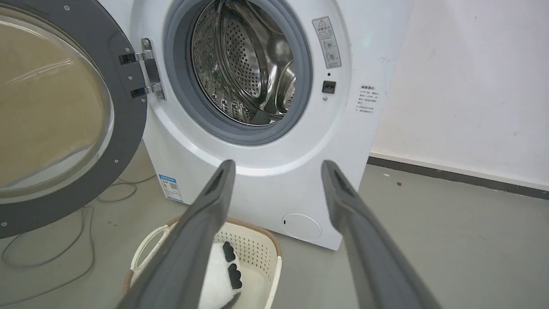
| nearer item, pixel (82, 167) vs pixel (177, 46) | pixel (82, 167) |
| farther one between pixel (306, 23) and pixel (485, 74) | pixel (485, 74) |
| pixel (448, 247) depth estimate (millimeters) | 663 |
| camera-nearest of pixel (414, 254) and pixel (264, 143) | pixel (264, 143) |
| distance pixel (485, 74) to pixel (448, 247) (millimeters) | 591 |
| measured distance pixel (82, 167) to pixel (264, 143) (millimeters) | 366 |
| estimated 3D distance, pixel (177, 46) to pixel (414, 254) (millimeters) | 860 |
